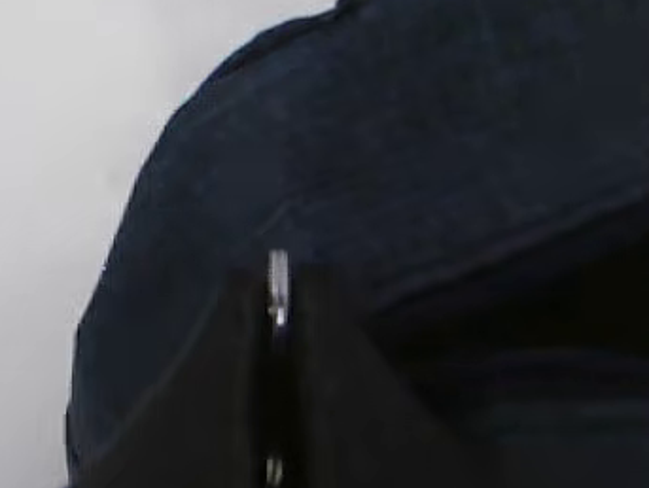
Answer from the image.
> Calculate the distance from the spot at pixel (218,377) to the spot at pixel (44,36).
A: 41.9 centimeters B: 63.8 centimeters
A
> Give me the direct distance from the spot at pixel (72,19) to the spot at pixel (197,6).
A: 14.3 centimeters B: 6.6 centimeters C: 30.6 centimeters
B
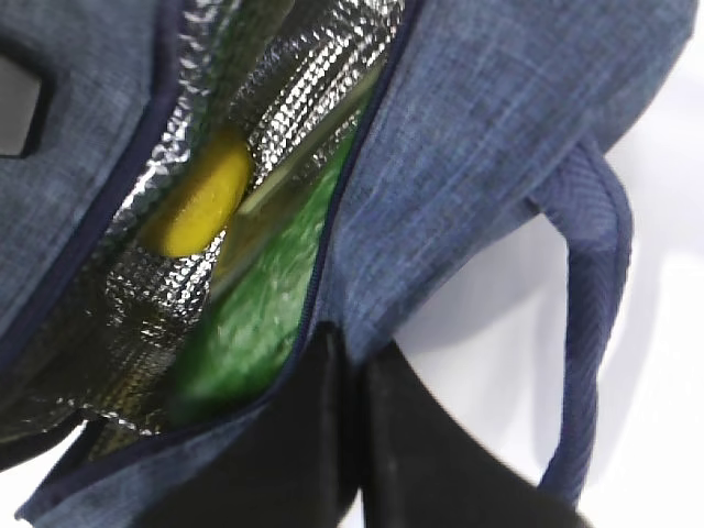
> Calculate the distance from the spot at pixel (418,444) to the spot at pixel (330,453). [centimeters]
1.2 centimeters
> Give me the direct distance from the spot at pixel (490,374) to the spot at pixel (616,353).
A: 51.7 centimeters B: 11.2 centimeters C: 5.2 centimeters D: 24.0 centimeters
C
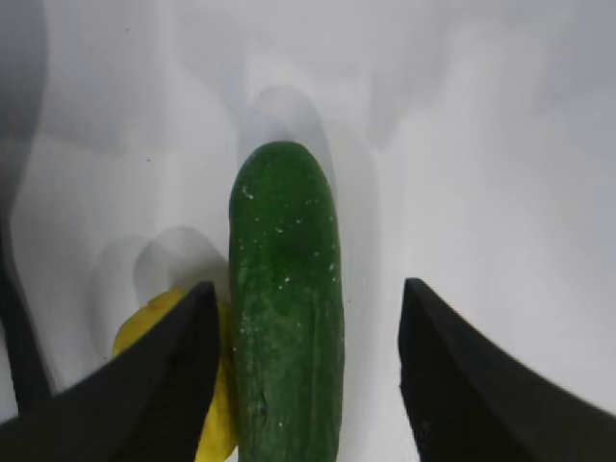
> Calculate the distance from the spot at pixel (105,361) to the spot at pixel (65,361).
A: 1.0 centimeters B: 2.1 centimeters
B
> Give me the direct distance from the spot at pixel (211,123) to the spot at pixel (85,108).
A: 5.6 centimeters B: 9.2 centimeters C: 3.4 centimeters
A
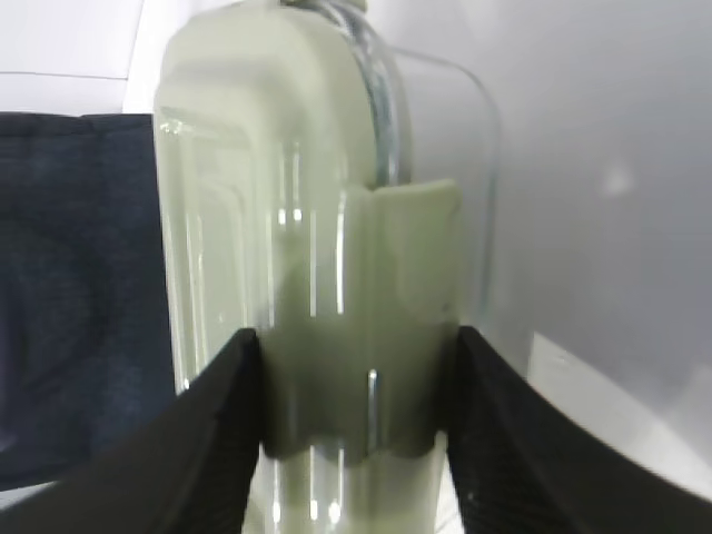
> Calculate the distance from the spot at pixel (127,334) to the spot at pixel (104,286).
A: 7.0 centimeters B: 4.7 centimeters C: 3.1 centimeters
C
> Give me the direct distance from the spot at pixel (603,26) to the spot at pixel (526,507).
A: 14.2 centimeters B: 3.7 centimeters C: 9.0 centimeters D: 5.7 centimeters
C
